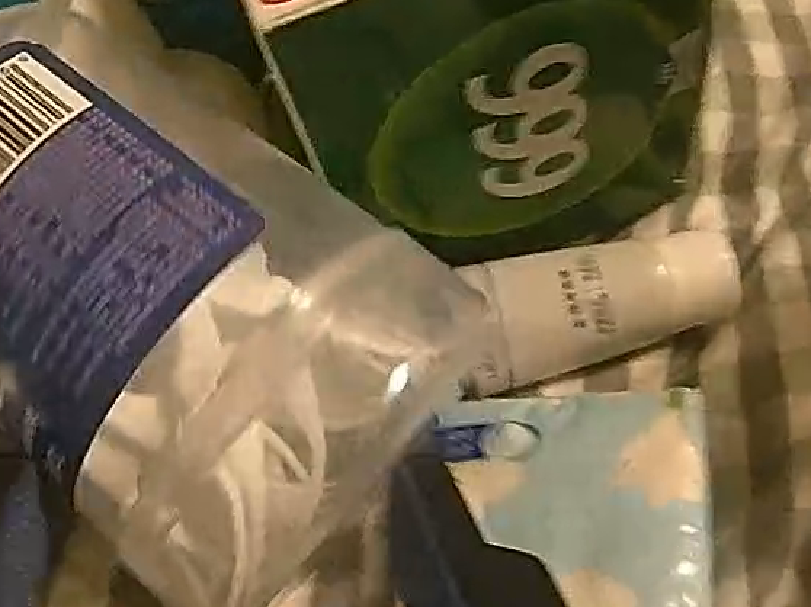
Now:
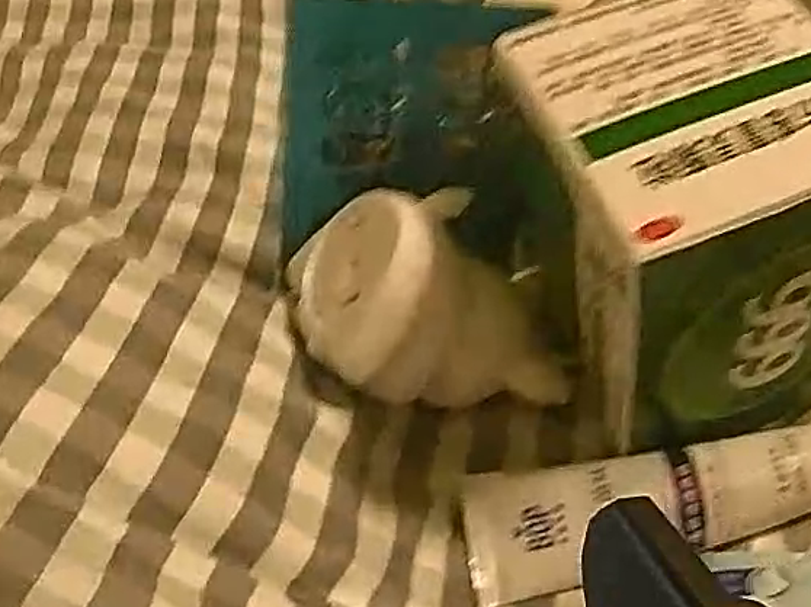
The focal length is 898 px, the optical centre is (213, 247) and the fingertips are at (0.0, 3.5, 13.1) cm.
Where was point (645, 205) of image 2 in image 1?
out of view
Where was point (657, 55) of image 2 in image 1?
out of view
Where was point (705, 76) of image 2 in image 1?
out of view
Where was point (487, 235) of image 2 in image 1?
[216, 26]
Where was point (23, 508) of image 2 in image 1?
out of view
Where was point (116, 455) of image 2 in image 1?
out of view
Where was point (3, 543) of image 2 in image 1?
out of view
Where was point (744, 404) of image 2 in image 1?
[521, 218]
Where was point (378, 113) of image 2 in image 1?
out of view
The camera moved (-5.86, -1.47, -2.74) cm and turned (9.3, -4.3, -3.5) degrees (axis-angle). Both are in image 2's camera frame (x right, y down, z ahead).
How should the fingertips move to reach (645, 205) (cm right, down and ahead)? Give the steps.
In image 1: out of view, so can't triangulate
Depth: about 15.9 cm
Right of the camera: about 8.4 cm
Down from the camera: about -0.8 cm
From the fingertips = (right, down, depth) - fingertips = (8.4, -0.8, 15.9) - (0.0, 3.5, 13.1) = (8.4, -4.3, 2.8) cm
Between the fingers? no
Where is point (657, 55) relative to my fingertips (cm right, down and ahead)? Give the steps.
In image 1: out of view, so can't triangulate
Depth: about 18.1 cm
Right of the camera: about 10.0 cm
Down from the camera: about -4.3 cm
From the fingertips = (right, down, depth) - fingertips = (10.0, -4.3, 18.1) - (0.0, 3.5, 13.1) = (10.0, -7.8, 5.0) cm
Between the fingers? no
